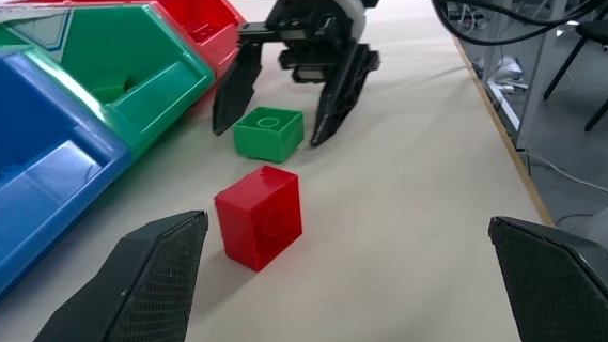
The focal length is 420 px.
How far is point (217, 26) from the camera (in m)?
0.396
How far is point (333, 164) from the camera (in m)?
0.248
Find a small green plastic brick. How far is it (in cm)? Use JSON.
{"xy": [268, 135], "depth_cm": 24.7}
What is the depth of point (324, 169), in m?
0.244
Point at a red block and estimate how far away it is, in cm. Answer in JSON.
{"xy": [259, 210], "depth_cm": 16.8}
